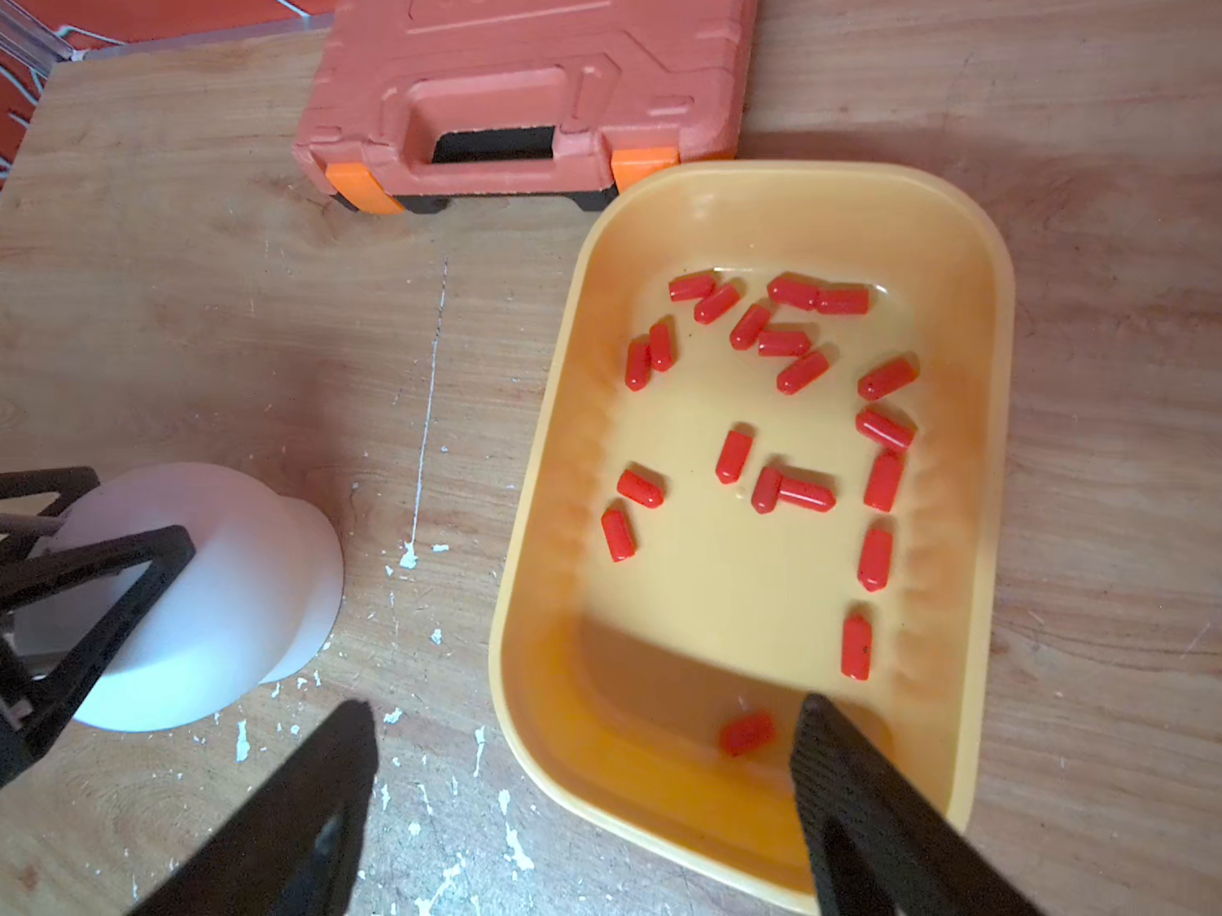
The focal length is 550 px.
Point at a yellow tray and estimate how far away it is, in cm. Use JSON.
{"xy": [994, 361], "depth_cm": 19.1}
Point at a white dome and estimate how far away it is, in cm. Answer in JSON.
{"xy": [243, 583], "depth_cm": 25.1}
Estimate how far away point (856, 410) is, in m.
0.259
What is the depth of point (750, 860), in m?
0.193
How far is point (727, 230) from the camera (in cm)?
27.0
